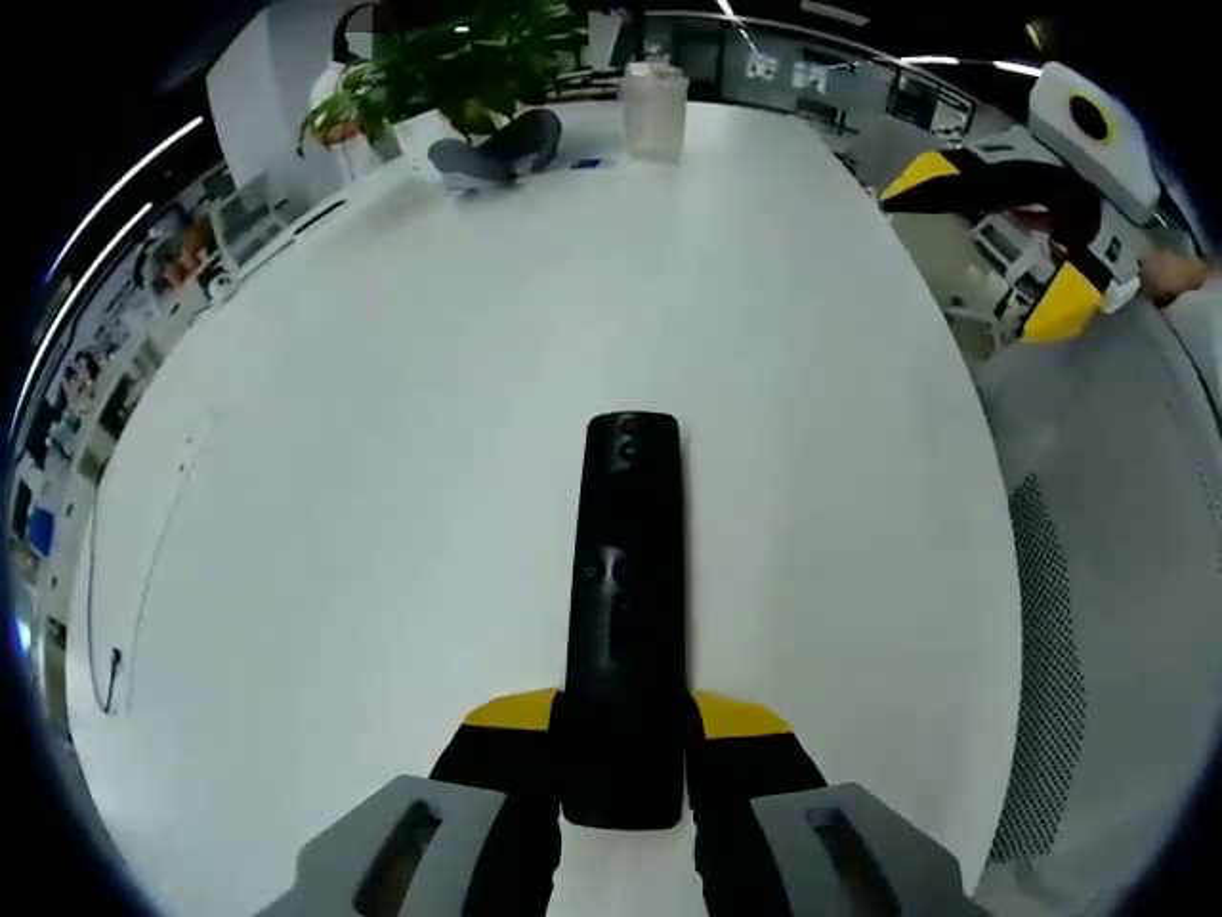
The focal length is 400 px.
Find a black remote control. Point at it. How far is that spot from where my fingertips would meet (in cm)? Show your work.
Where the fingertips would meet: pixel (624, 650), depth ≈ 12.4 cm
Black remote control: pixel (625, 698), depth ≈ 10.5 cm
Ahead = object depth - fingertip depth = 10.5 - 12.4 = -1.9 cm
Right of the fingertips ≈ 0.1 cm
Down from the fingertips ≈ 0.8 cm
Straight-line distance = √(ahead² + right² + down²) = √((-1.9)² + 0.1² + 0.8²) = 2.1 cm
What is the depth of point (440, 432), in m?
0.180
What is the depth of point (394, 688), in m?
0.124
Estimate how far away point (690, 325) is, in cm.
21.0
